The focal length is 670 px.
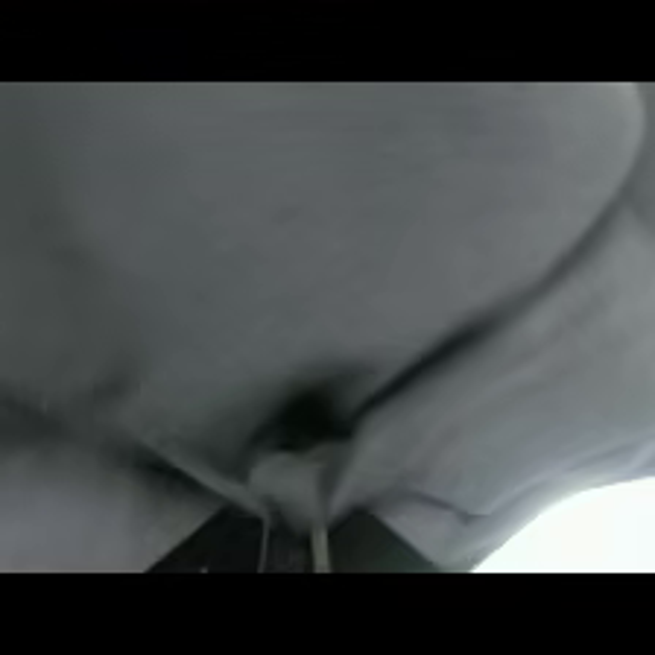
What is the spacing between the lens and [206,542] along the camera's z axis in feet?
0.471

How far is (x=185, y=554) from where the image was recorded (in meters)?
0.137
